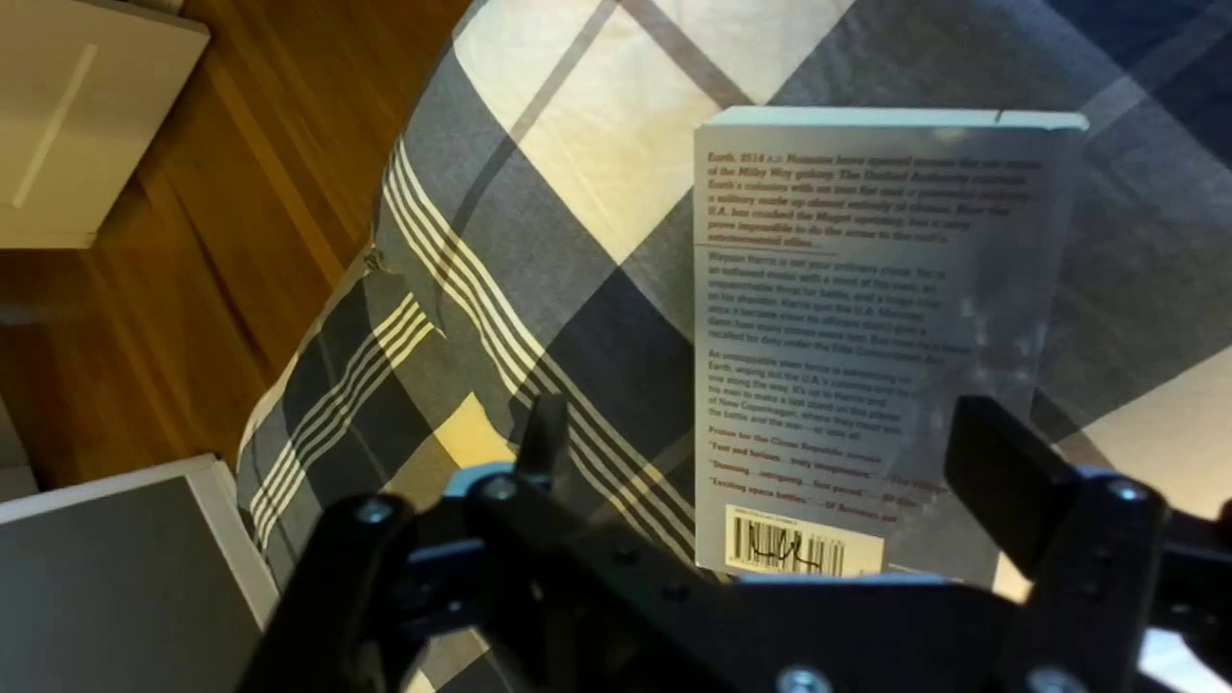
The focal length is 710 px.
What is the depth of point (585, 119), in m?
0.287
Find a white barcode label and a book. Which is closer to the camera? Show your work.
White barcode label: at (776, 545), depth ≈ 26.8 cm
Book: at (883, 213), depth ≈ 21.0 cm
Compare the depths: 21.0 < 26.8
Closer to the camera: book
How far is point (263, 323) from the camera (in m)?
1.763
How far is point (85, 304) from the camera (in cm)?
224.2
